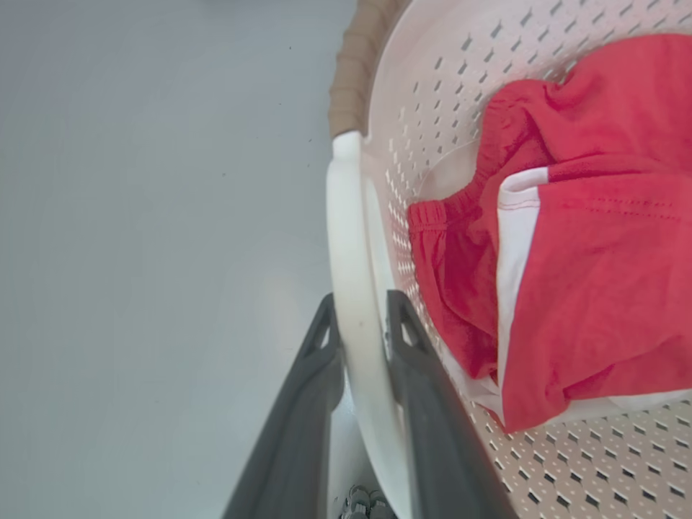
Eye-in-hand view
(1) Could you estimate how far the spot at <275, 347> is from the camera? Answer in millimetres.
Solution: 268 mm
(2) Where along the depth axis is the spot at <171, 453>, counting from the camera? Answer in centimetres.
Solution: 28.6 cm
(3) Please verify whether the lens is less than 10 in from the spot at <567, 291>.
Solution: yes
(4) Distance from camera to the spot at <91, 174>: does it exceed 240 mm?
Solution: yes
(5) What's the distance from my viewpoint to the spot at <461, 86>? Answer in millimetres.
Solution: 156 mm
